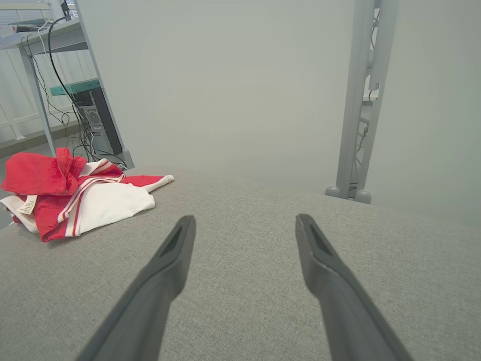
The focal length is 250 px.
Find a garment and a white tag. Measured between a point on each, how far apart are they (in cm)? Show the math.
Garment: at (85, 197), depth ~ 39.2 cm
White tag: at (25, 208), depth ~ 36.3 cm
Gap across the image ~ 7.7 cm
Depth gap = 39.2 - 36.3 = 2.9 cm
Total distance = sqrt(gap across the image**2 + depth gap**2) = sqrt(7.7**2 + 2.9**2) = 8.2 cm
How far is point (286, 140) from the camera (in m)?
0.70
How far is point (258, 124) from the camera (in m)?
0.72
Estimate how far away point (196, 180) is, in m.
0.52
